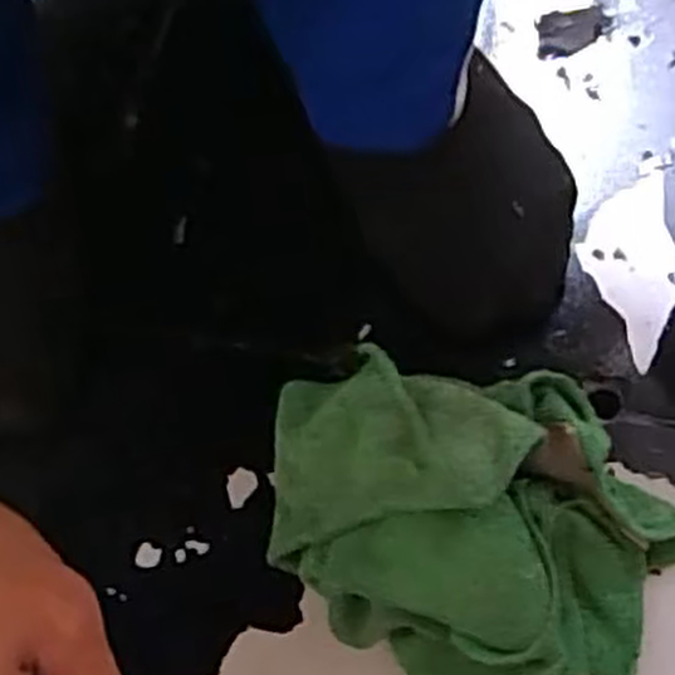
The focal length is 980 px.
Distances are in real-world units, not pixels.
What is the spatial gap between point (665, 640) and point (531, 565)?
0.074 m

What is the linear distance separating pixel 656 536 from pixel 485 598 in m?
0.092

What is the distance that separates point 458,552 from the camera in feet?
1.132

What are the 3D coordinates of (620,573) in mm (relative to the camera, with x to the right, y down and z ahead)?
(115, 95, 380)

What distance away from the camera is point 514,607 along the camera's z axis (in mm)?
346

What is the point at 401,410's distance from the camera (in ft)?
1.218

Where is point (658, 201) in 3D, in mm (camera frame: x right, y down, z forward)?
(161, -67, 493)

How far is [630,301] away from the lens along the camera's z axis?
0.464 m

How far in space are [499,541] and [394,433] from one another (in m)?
0.056

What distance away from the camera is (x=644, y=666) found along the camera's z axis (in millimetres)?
371

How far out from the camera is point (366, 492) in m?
0.357

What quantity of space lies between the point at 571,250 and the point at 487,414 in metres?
0.138

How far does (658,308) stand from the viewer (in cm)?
46.2

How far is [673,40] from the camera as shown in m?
0.554

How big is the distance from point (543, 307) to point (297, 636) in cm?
19.3

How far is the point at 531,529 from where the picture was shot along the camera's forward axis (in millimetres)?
363

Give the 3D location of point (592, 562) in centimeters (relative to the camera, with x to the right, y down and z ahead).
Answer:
(10.4, 9.1, 38.3)
